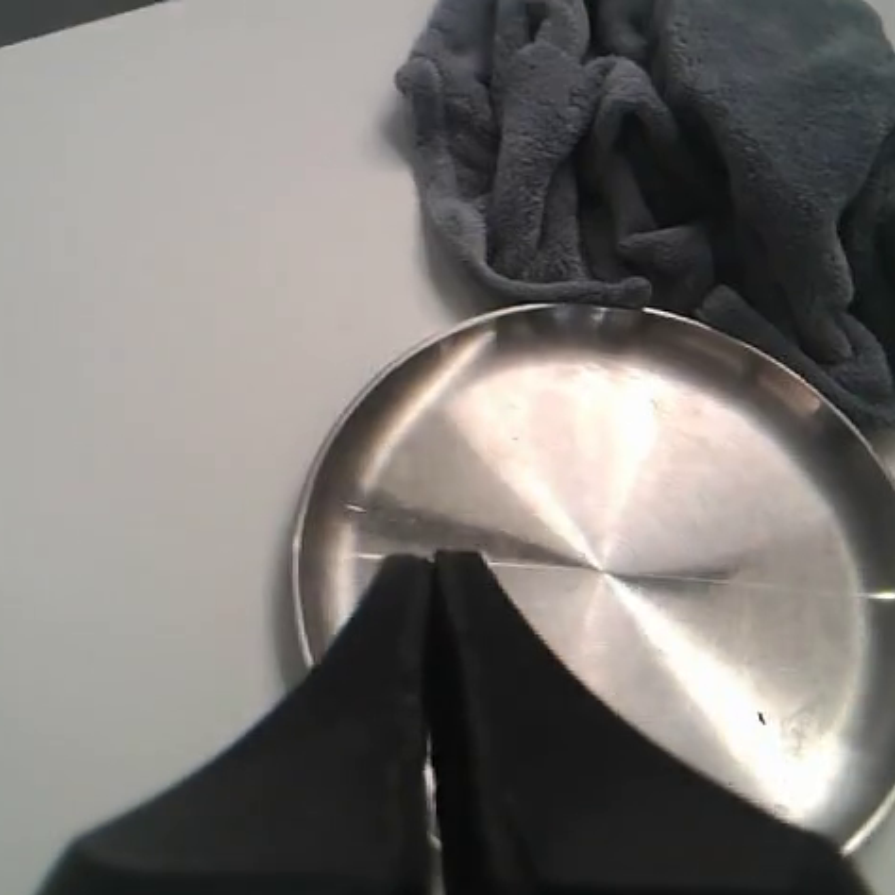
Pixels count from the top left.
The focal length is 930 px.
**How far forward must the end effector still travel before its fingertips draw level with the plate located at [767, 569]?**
9.5 inches

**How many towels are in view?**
There is one towel in view.

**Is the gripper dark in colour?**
Yes, it is dark.

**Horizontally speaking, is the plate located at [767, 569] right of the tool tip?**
Yes

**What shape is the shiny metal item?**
The shiny metal item is round.

